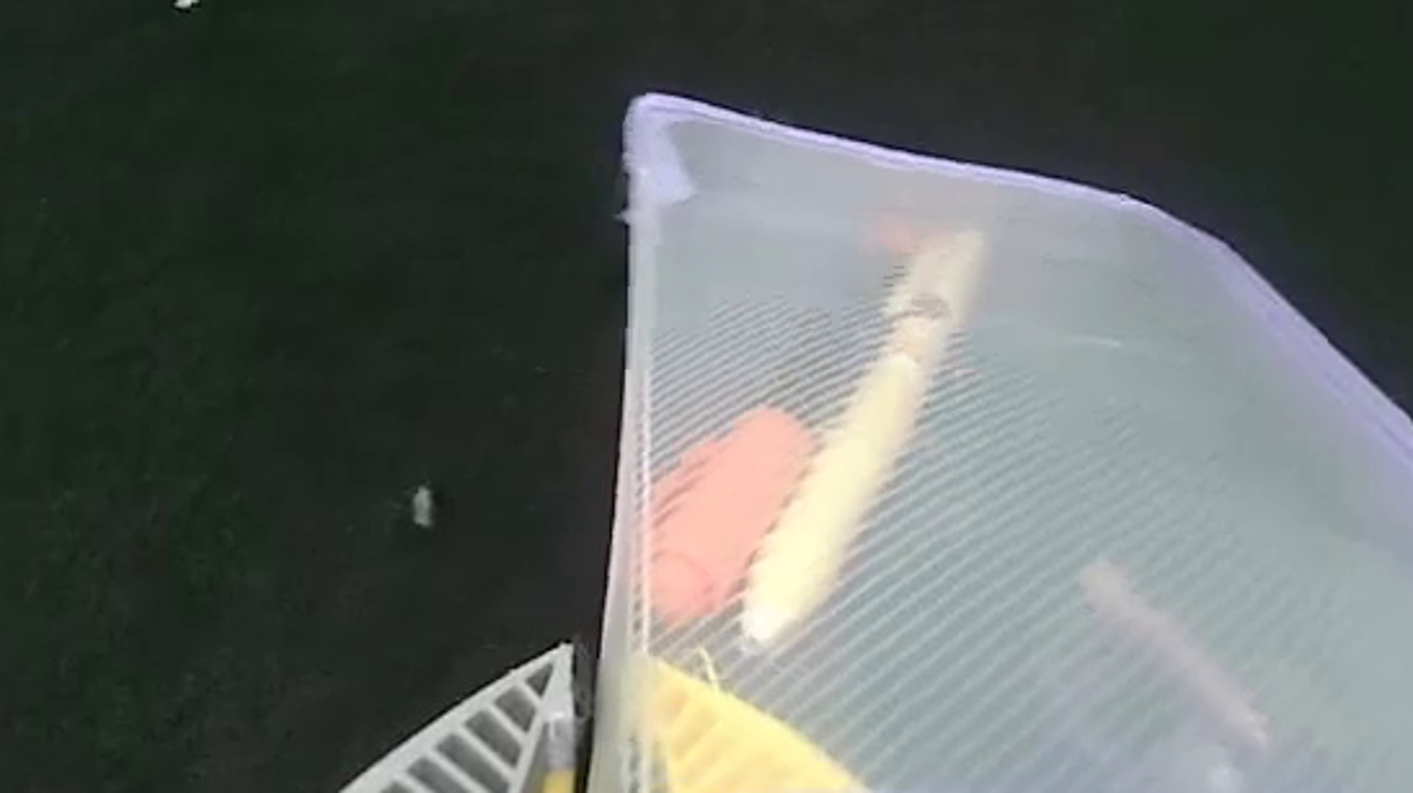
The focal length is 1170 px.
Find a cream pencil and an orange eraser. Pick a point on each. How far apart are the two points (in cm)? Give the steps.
Cream pencil: pixel (853, 455), depth ≈ 22.8 cm
Orange eraser: pixel (709, 504), depth ≈ 21.1 cm
Gap in the image plane ≈ 2.9 cm
Depth gap = 22.8 − 21.1 = 1.7 cm
Distance = √(gap in the image plane² + depth gap²) = √(2.9² + 1.7²) = 3.4 cm
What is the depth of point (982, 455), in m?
0.235
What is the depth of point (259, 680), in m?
0.236
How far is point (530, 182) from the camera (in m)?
0.248
